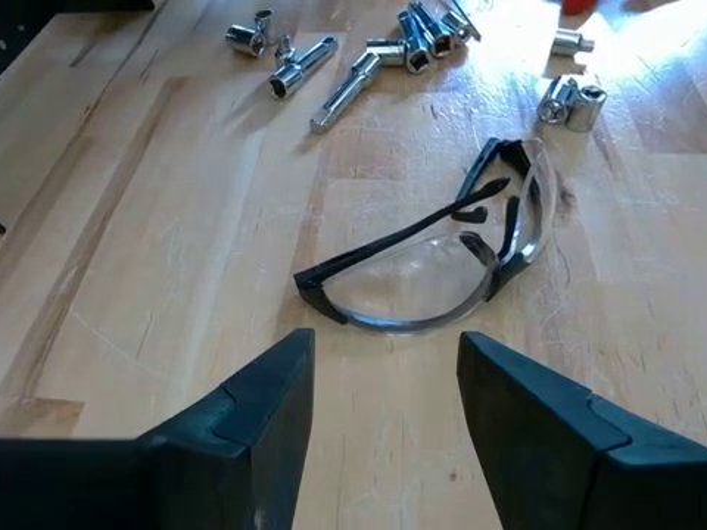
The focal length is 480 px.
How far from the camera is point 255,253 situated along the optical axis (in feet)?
0.785

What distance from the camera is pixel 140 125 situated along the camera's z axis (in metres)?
0.309

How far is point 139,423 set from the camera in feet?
0.620

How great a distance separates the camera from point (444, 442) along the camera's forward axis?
181 mm

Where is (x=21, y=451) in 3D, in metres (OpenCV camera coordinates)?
(-0.025, 0.014, 0.034)

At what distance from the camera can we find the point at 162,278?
23.2 centimetres

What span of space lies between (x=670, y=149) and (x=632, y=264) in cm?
9.0

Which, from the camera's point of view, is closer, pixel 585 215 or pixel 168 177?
pixel 585 215

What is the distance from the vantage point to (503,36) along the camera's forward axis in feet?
1.146

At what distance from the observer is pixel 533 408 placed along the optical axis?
70 mm

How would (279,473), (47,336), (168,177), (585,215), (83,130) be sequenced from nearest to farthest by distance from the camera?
(279,473) < (47,336) < (585,215) < (168,177) < (83,130)

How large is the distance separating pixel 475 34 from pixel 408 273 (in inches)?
8.48

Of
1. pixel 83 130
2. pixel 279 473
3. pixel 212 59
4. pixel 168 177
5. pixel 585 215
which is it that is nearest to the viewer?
pixel 279 473

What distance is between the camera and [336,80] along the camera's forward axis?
32.6 centimetres

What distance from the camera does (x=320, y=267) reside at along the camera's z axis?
0.221 m

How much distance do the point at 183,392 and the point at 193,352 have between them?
18 mm

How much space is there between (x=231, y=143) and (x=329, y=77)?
0.088 m

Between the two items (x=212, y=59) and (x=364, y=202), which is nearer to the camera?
(x=364, y=202)

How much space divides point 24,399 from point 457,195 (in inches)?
8.95

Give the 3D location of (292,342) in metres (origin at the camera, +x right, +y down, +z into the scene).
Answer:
(-0.012, 0.016, 0.096)

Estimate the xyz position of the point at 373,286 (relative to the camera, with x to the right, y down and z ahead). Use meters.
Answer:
(0.009, 0.010, 0.224)

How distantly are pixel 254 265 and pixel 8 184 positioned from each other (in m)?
0.176

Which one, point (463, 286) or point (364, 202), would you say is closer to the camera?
point (463, 286)
